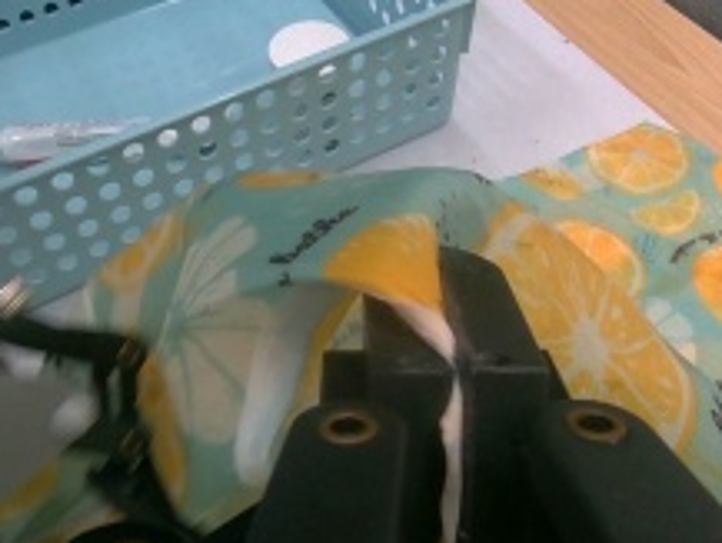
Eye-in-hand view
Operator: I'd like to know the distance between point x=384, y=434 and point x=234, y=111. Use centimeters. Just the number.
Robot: 25
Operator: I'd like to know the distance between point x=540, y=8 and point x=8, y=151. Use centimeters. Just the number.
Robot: 34
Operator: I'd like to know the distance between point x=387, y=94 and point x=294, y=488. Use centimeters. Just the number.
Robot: 30
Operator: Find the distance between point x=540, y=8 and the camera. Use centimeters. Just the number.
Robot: 48
